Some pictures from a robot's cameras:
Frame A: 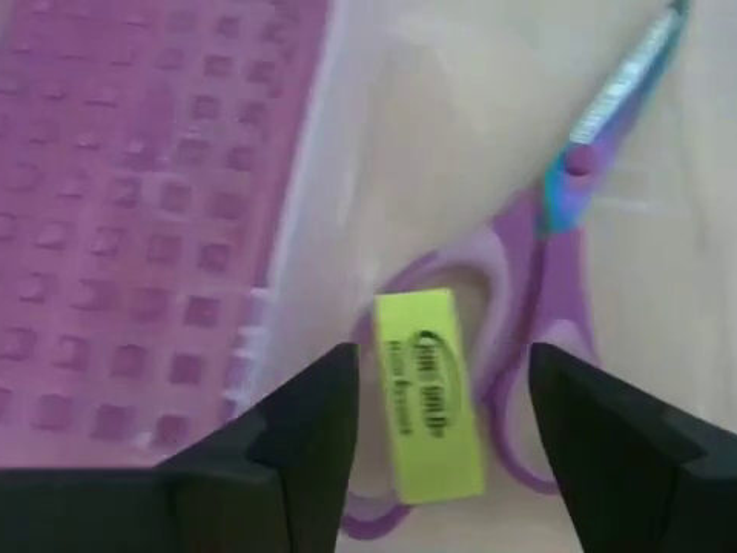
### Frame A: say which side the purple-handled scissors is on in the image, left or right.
Right

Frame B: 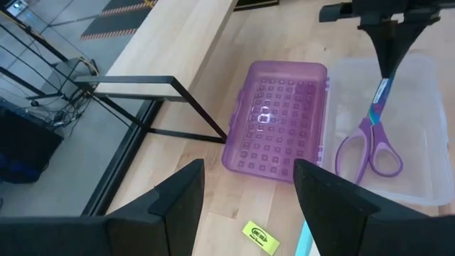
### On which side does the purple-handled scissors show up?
Right

